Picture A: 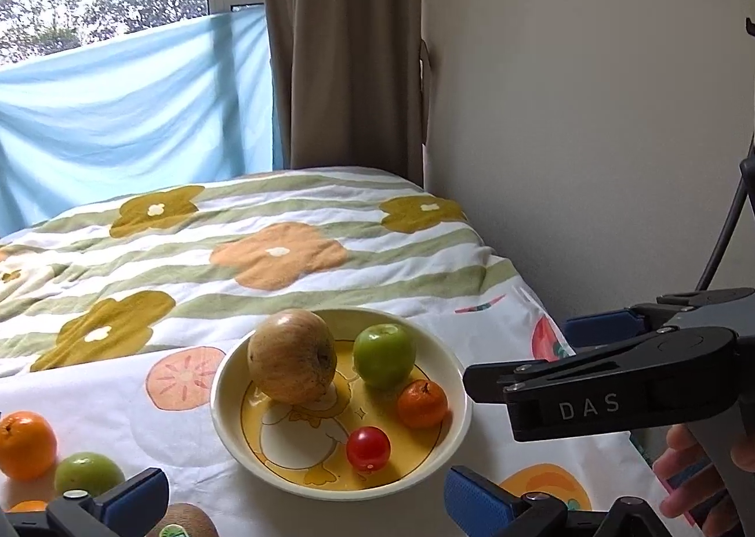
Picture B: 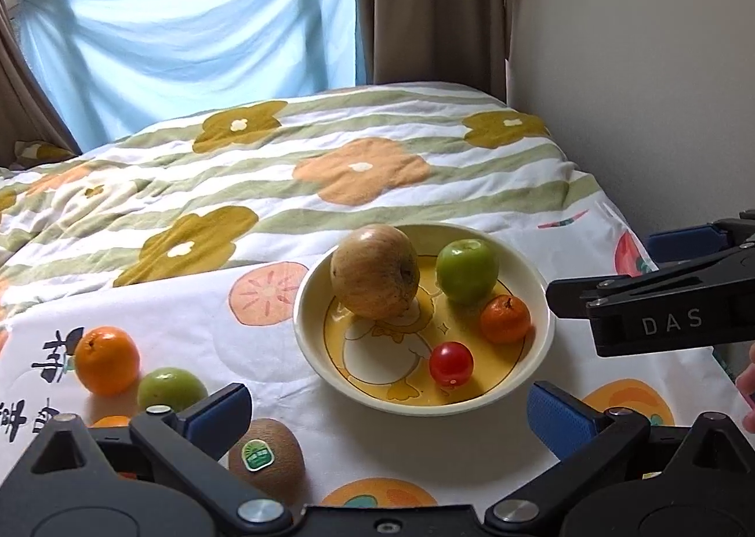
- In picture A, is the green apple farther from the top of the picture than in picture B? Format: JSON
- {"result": "yes"}
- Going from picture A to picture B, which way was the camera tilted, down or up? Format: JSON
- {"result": "down"}
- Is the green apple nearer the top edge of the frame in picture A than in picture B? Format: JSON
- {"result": "no"}
